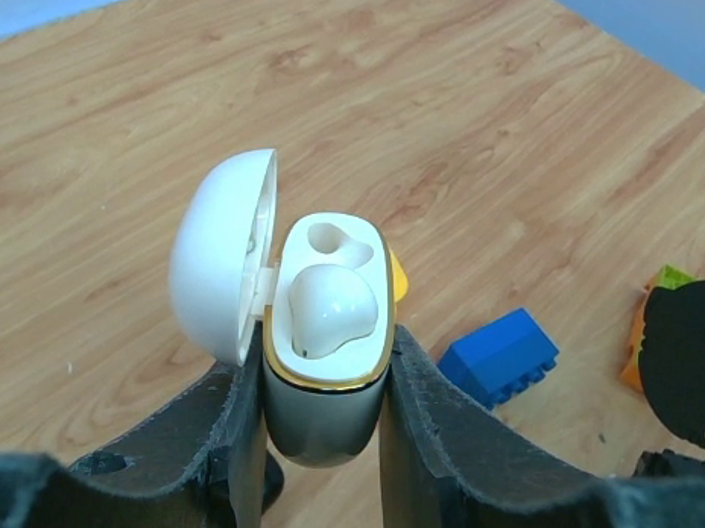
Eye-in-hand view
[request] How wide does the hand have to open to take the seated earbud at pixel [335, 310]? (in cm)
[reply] 1.5 cm
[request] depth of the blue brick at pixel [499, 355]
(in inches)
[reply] 16.1 in
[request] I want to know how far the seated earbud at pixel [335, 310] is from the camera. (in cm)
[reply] 10.8 cm
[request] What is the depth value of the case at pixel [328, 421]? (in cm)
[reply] 10.9 cm
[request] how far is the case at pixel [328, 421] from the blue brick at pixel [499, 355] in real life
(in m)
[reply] 0.318 m
